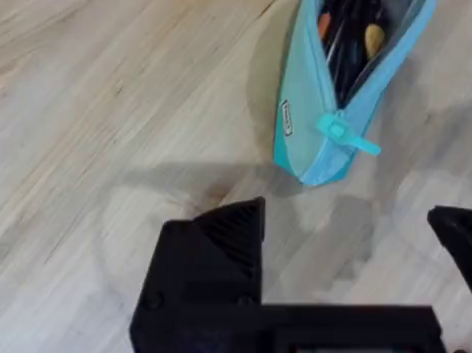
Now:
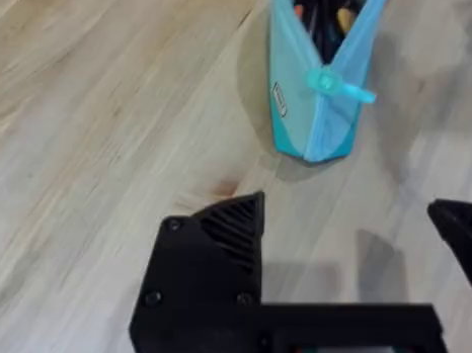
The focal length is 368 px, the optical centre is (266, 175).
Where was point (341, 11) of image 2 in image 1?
[371, 29]
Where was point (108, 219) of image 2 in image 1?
[99, 204]
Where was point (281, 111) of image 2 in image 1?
[285, 130]
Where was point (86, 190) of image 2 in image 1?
[79, 170]
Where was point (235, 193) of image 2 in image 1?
[227, 197]
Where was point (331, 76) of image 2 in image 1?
[343, 125]
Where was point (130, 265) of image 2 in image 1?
[115, 251]
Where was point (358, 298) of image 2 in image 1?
hidden
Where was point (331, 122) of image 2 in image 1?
[332, 157]
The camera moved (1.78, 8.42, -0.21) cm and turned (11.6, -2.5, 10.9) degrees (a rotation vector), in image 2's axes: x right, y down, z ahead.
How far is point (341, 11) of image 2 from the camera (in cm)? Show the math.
Match in image 1: (371, 29)
Lens distortion: small
Without the rotation = (371, 29) rotated by (-11.6, 2.5, -10.9) degrees = (360, 91)
Disparity in y = 91 - 11 = 80 px
Pixels from centre = 91 - 175 = -84 px
Depth = (focal length · move down - pixels from centre · move ahead) / disparity = (368 · 8.42 - (-84) · (-0.21)) / 80 = (3098.56 - 17.64) / 80 = 3080.92 / 80 = 38.5 cm
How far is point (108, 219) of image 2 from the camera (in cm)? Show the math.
Match in image 1: (99, 204)
Lens distortion: small
Without the rotation = (99, 204) rotated by (-11.6, 2.5, -10.9) degrees = (127, 311)
Disparity in y = 311 - 219 = 92 px
Pixels from centre = 311 - 175 = 136 px
Depth = (focal length · move down - pixels from centre · move ahead) / disparity = (368 · 8.42 - 136 · (-0.21)) / 92 = (3098.56 - (-28.56)) / 92 = 3127.12 / 92 = 34.0 cm
